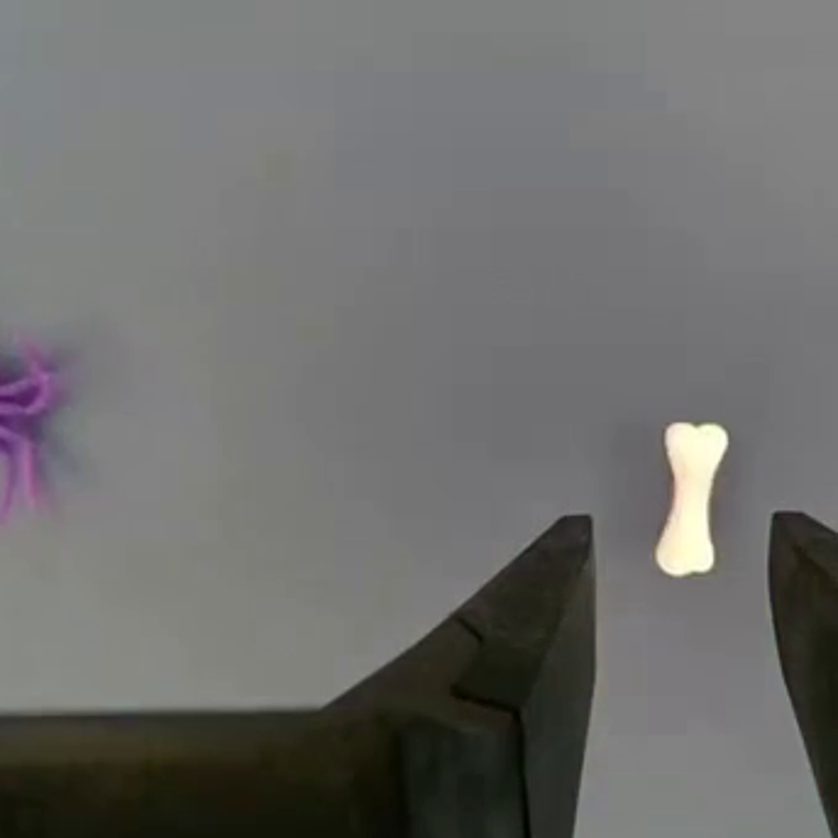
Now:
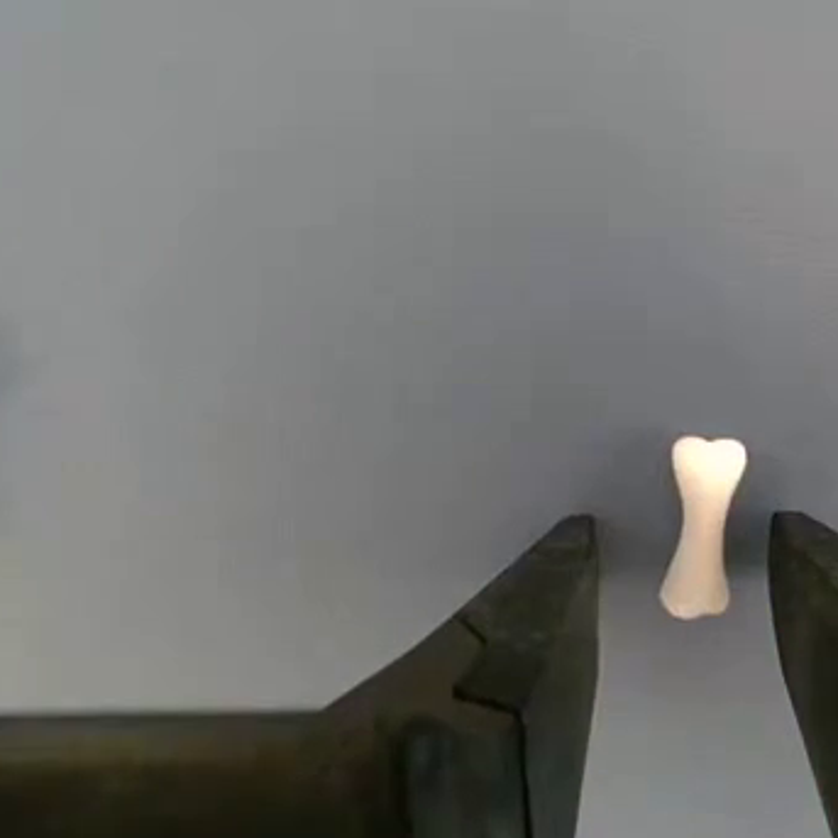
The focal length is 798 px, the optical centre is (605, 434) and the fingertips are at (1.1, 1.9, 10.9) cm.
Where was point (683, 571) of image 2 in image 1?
[674, 535]
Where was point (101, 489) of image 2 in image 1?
[184, 471]
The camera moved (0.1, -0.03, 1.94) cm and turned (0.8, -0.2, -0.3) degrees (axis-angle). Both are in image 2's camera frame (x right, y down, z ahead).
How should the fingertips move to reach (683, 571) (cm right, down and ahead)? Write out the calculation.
In image 1: (674, 535)
Lens distortion: small
Corrected for the turn = (674, 535) rotated by (-0.8, 0.2, 0.3) degrees = (676, 547)
Parallax in y = 547 - 571 = -24 px
Pixels from centre = 547 - 434 = 113 px
Depth = (focal length * move down - pixels from centre * move ahead) / parallax = (798 * (-0.03) - 113 * 1.94) / (-24) = (-23.94 - 219.22) / (-24) = -243.16 / (-24) = 10.1 cm
Right of the camera = (x - centre x) * depth / focal length = (683 - 605) * 10.1 / 798 = 1.0 cm
Down from the camera = (y - centre y) * depth / focal length = (571 - 434) * 10.1 / 798 = 1.7 cm
From the fingertips = (right, down, depth) - fingertips = (1.0, 1.7, 10.1) - (1.1, 1.9, 10.9) = (-0.1, -0.2, -0.8) cm
Between the fingers? yes
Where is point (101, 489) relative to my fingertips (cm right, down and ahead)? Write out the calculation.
In image 1: (184, 471)
Lens distortion: small
Corrected for the turn = (184, 471) rotated by (-0.8, 0.2, 0.3) degrees = (187, 480)
Parallax in x = 187 - 101 = 86 px
Pixels from centre = 187 - 605 = -418 px
Depth = (focal length * move right - pixels from centre * move ahead) / parallax = (798 * 0.1 - (-418) * 1.94) / 86 = (79.8 - (-810.92)) / 86 = 890.72 / 86 = 10.4 cm
Right of the camera = (x - centre x) * depth / focal length = (101 - 605) * 10.4 / 798 = -6.6 cm
Down from the camera = (y - centre y) * depth / focal length = (489 - 434) * 10.4 / 798 = 0.7 cm
From the fingertips = (right, down, depth) - fingertips = (-6.6, 0.7, 10.4) - (1.1, 1.9, 10.9) = (-7.7, -1.2, -0.5) cm
Between the fingers? no
